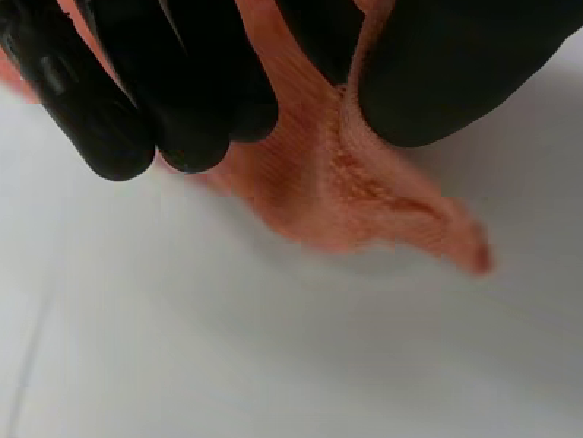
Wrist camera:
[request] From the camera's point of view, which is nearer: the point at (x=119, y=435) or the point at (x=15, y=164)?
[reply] The nearer one is the point at (x=119, y=435).
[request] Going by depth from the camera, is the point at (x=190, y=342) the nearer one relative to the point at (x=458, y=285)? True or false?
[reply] false
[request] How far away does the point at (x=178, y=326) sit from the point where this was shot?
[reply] Close to 21.5 cm.
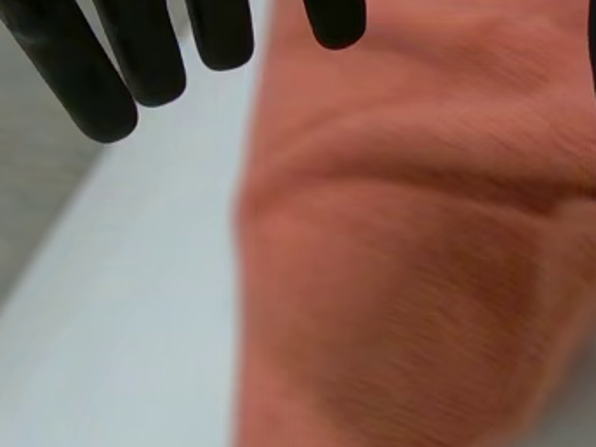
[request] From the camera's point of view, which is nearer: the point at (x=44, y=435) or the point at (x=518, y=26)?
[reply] The nearer one is the point at (x=518, y=26).
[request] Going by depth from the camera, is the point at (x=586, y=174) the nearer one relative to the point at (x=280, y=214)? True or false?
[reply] true
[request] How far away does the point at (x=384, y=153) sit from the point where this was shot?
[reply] Close to 28.3 cm.
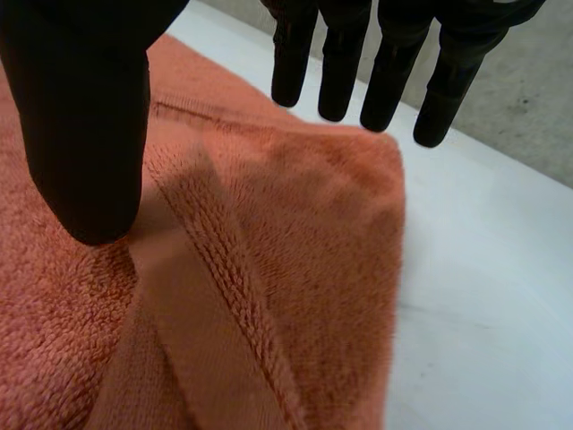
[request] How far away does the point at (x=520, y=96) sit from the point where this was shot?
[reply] Close to 50.9 cm.
